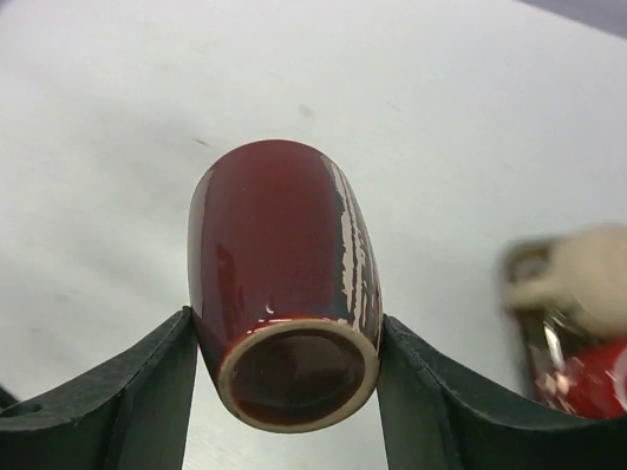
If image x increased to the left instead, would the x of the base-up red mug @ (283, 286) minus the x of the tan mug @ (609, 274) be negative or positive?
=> positive
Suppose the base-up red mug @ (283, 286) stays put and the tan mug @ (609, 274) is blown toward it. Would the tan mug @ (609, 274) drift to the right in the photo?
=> no
